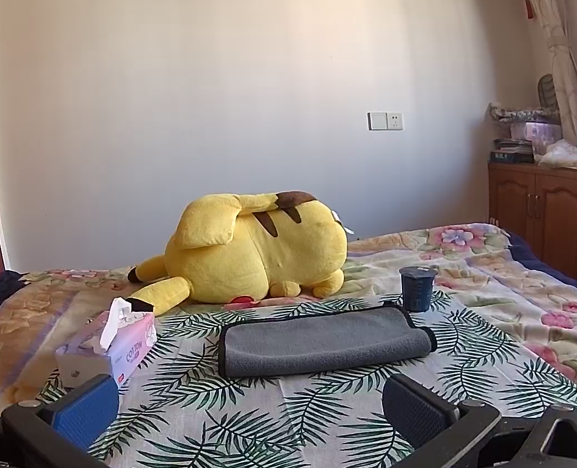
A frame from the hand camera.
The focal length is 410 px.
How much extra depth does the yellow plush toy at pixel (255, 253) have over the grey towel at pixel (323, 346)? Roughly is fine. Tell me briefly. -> Roughly 270 mm.
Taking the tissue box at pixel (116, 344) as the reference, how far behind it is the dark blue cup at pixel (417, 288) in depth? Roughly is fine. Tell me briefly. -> The dark blue cup at pixel (417, 288) is 188 mm farther back.
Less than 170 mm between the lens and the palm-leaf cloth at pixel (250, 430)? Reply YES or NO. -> NO
